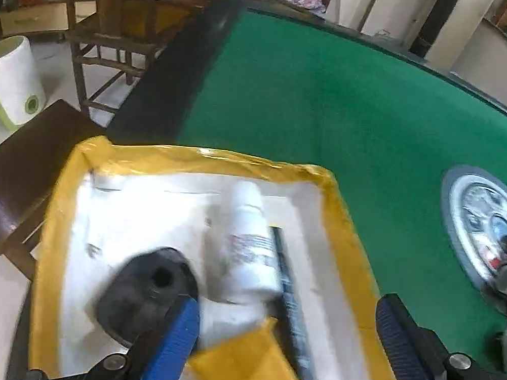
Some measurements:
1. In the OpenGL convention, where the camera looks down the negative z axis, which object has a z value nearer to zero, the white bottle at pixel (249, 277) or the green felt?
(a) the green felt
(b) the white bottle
b
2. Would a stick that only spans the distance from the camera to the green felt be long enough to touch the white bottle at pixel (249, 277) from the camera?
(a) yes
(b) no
a
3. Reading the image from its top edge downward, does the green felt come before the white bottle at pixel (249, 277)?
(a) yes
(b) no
a
